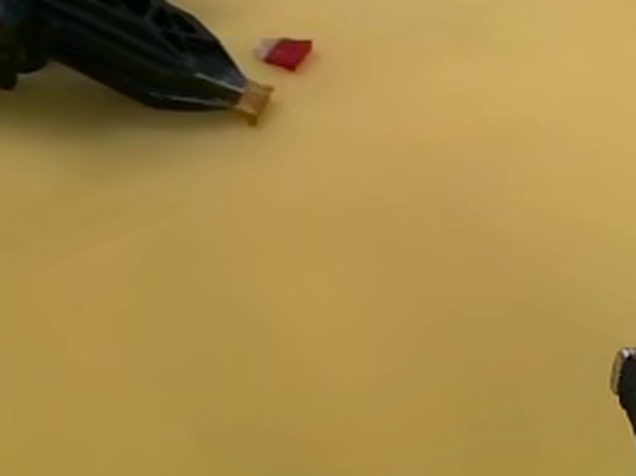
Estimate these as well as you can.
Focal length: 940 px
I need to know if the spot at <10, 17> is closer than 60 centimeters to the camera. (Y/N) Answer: Y
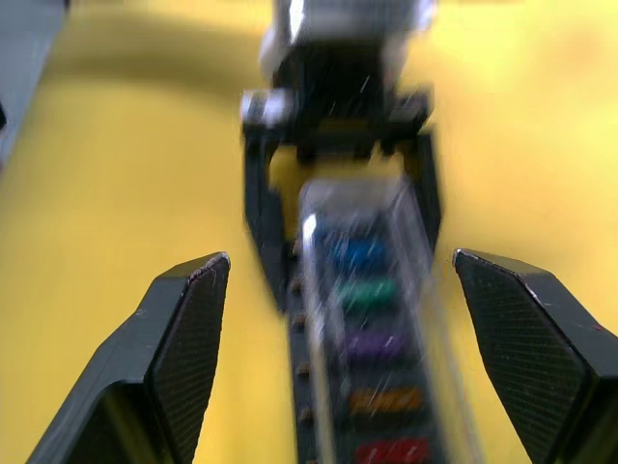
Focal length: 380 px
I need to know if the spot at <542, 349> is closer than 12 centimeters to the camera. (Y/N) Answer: Y
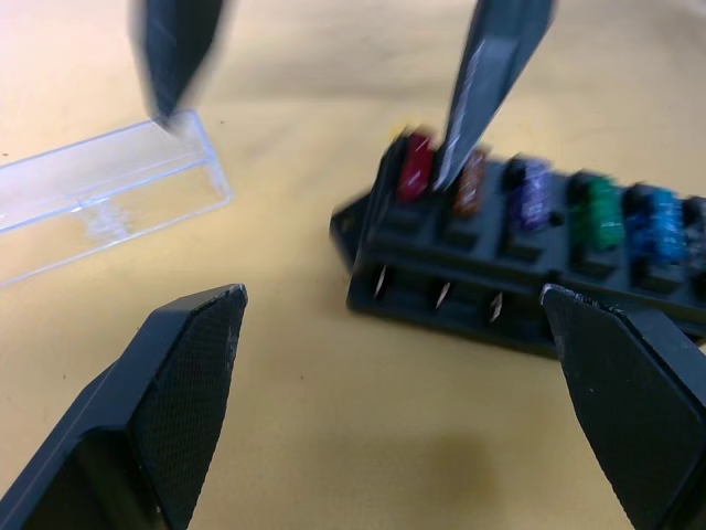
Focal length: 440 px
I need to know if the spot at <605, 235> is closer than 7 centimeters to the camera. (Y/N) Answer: N
